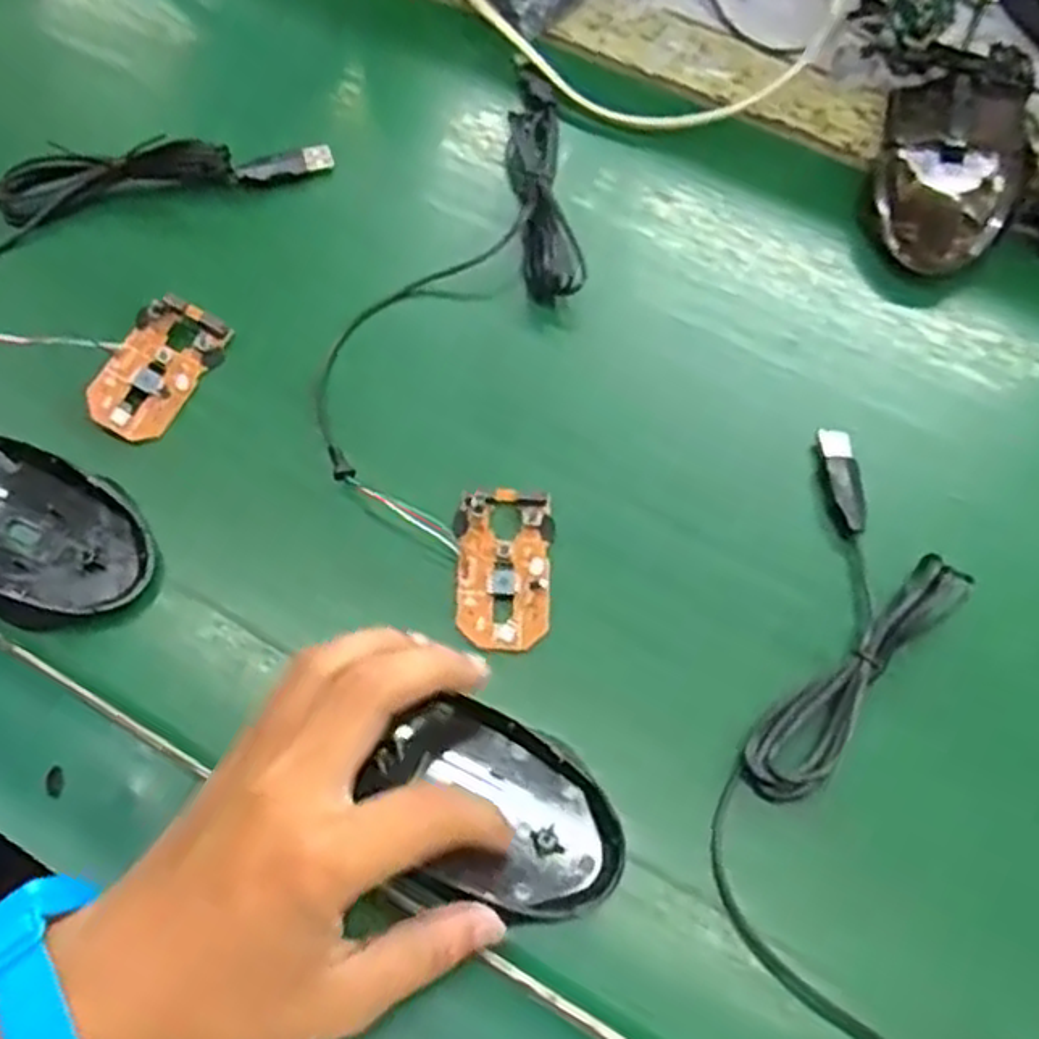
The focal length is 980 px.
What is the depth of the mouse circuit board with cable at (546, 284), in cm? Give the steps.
Endpoints: (528, 64), (467, 639)
Real size: about 25.4 cm
Size in the image = sqrt((528 - 467)^2 + (639 - 64)^2) = 578 px
Depth = focal length * real size / size in the image = 980 * 25.4 / 578 = 43.1 cm
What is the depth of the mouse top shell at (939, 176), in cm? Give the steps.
Endpoints: (954, 74), (953, 275)
Real size: about 9.2 cm
Size in the image = sqrt((954 - 953)^2 + (275 - 74)^2) = 201 px
Depth = focal length * real size / size in the image = 980 * 9.2 / 201 = 44.9 cm
